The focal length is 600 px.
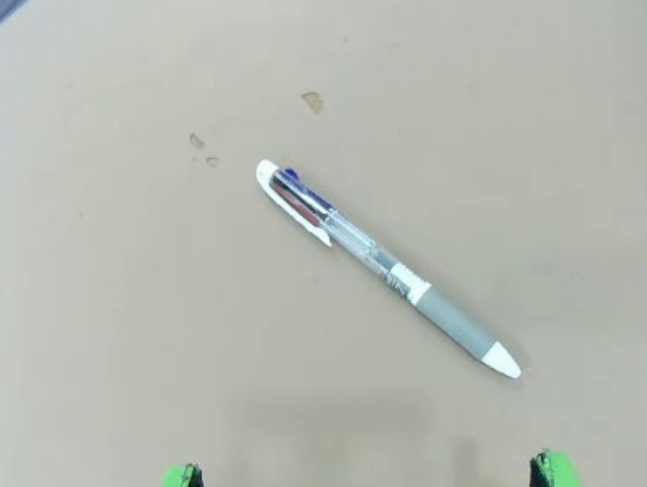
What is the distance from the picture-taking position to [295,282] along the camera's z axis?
0.256m

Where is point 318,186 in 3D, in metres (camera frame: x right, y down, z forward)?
(-0.002, -0.025, 0.264)

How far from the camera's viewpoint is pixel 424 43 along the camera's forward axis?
270mm

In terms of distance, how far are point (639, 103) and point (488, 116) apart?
73mm

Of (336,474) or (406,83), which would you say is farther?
(406,83)

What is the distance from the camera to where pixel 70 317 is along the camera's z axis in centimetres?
27.3

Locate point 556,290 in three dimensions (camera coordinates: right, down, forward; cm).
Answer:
(9.7, 1.8, 23.6)

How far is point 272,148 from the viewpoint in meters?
0.272

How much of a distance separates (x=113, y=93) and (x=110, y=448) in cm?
17.7

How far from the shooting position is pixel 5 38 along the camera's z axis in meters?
0.321

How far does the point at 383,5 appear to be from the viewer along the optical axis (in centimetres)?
27.9

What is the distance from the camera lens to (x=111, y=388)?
261 mm

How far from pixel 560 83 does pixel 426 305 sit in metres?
0.121

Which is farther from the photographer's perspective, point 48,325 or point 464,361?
point 48,325

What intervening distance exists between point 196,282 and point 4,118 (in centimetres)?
16.2

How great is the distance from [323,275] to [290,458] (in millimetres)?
78

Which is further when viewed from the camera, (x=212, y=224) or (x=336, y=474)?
(x=212, y=224)

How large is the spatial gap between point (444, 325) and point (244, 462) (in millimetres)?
103

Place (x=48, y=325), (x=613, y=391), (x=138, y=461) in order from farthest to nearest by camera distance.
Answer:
1. (x=48, y=325)
2. (x=138, y=461)
3. (x=613, y=391)

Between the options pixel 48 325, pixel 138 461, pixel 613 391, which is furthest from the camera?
pixel 48 325

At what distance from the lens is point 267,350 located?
252 mm

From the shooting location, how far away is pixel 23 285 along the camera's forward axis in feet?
0.925

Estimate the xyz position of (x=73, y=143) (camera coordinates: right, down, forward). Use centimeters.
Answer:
(-13.0, -5.4, 29.3)
